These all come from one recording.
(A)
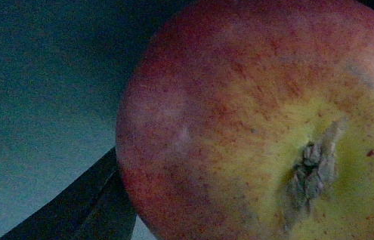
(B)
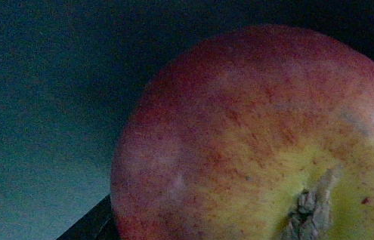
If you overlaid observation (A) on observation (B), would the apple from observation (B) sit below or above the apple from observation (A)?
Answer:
Below
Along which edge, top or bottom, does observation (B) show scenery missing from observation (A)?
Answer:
Top
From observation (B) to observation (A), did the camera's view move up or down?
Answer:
Down
